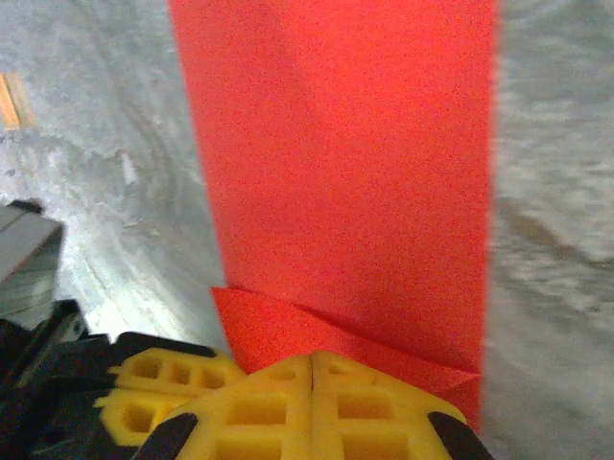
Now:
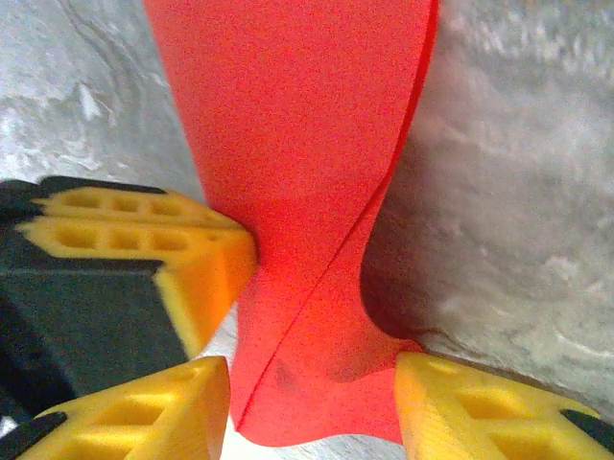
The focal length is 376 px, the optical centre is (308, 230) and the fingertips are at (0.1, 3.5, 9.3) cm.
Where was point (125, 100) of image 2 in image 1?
[162, 181]
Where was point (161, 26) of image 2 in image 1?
[204, 133]
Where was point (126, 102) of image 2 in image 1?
[163, 183]
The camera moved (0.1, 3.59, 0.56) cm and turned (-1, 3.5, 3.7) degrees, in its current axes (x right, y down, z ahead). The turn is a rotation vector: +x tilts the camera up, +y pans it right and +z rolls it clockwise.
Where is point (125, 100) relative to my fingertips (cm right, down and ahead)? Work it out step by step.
Match in image 1: (162, 181)
Lens distortion: small
Corrected for the turn = (162, 181) rotated by (1, -3.5, -3.7) degrees = (131, 183)
Shift in y = 183 - 100 = 83 px
Pixels from centre = 183 - 230 = -47 px
Depth = (focal length * move down - pixels from centre * move ahead) / shift = (376 * 3.59 - (-47) * 0.56) / 83 = (1349.84 - (-26.32)) / 83 = 1376.16 / 83 = 16.6 cm
Right of the camera = (x - centre x) * depth / focal length = (125 - 308) * 16.6 / 376 = -8.1 cm
Down from the camera = (y - centre y) * depth / focal length = (100 - 230) * 16.6 / 376 = -5.7 cm
From the fingertips = (right, down, depth) - fingertips = (-8.1, -5.7, 16.6) - (0.1, 3.5, 9.3) = (-8.2, -9.2, 7.3) cm
Between the fingers? no
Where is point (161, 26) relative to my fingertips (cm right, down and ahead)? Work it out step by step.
Match in image 1: (204, 133)
Lens distortion: small
Corrected for the turn = (204, 133) rotated by (1, -3.5, -3.7) degrees = (172, 132)
Shift in y = 132 - 26 = 106 px
Pixels from centre = 132 - 230 = -98 px
Depth = (focal length * move down - pixels from centre * move ahead) / shift = (376 * 3.59 - (-98) * 0.56) / 106 = (1349.84 - (-54.88)) / 106 = 1404.72 / 106 = 13.3 cm
Right of the camera = (x - centre x) * depth / focal length = (161 - 308) * 13.3 / 376 = -5.2 cm
Down from the camera = (y - centre y) * depth / focal length = (26 - 230) * 13.3 / 376 = -7.2 cm
From the fingertips = (right, down, depth) - fingertips = (-5.2, -7.2, 13.3) - (0.1, 3.5, 9.3) = (-5.3, -10.7, 4.0) cm
Between the fingers? no
